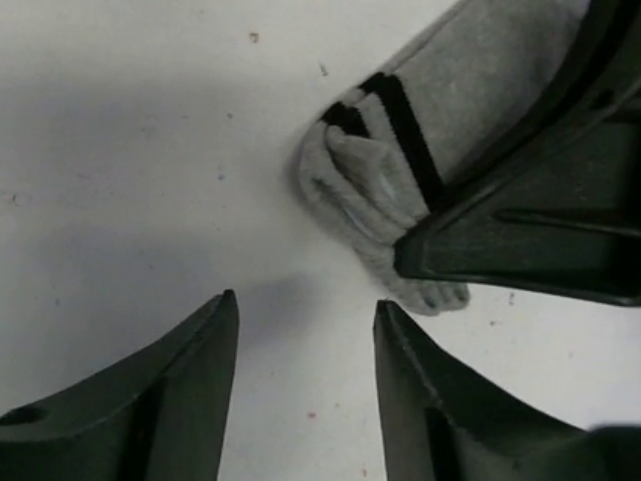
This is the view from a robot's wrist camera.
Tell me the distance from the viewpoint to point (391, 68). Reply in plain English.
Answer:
The camera depth at point (391, 68) is 19.6 cm.
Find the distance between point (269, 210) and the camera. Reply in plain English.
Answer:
The camera is separated from point (269, 210) by 17.9 cm.
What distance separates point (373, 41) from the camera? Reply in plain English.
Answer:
Along the camera's viewing axis, point (373, 41) is 19.1 cm out.
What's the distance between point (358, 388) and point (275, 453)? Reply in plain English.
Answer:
The vector from point (358, 388) to point (275, 453) has a length of 3.9 cm.
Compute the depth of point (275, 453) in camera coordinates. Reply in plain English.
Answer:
As far as I can tell, point (275, 453) is 19.9 cm from the camera.
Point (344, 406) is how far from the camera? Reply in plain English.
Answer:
As far as I can tell, point (344, 406) is 21.6 cm from the camera.
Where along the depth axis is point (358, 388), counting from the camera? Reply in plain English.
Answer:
The estimated depth of point (358, 388) from the camera is 21.8 cm.
